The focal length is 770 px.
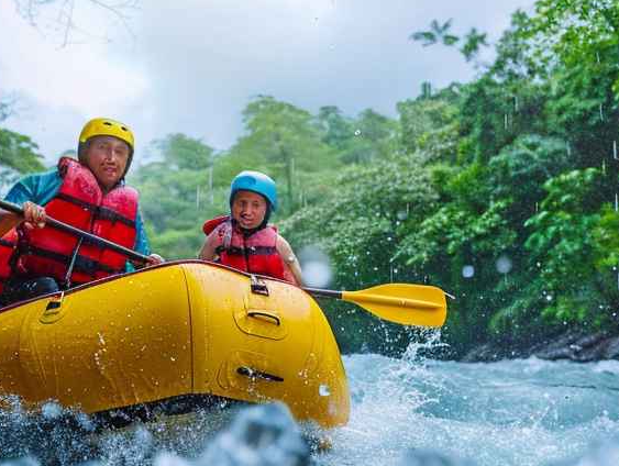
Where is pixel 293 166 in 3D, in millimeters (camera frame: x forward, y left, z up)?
(28087, 587, 2264)

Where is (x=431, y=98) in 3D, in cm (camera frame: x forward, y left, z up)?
(2437, -372, 400)

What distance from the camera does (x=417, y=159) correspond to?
1857 cm

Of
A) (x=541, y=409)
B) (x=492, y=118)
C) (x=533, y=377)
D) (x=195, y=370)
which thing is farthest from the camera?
(x=492, y=118)

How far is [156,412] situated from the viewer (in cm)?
323

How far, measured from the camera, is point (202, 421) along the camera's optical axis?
3258mm

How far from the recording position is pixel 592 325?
1259 centimetres

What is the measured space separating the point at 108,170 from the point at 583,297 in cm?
995

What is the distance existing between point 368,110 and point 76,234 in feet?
109

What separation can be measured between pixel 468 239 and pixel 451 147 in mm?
3196

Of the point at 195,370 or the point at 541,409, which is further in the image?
the point at 541,409

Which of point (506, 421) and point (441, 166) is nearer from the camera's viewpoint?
point (506, 421)

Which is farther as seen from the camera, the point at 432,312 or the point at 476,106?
the point at 476,106

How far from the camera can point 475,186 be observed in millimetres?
16235

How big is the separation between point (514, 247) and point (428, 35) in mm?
5989

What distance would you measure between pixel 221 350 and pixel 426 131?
18186 millimetres

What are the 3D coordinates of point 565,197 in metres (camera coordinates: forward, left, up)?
(13.48, -4.40, 0.57)

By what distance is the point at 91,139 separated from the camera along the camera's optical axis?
481cm

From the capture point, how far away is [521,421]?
5.13 meters

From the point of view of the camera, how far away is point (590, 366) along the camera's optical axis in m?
10.9

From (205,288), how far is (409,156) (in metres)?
16.1

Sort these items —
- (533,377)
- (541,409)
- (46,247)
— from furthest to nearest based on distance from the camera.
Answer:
(533,377), (541,409), (46,247)

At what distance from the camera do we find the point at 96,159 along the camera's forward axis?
15.9ft
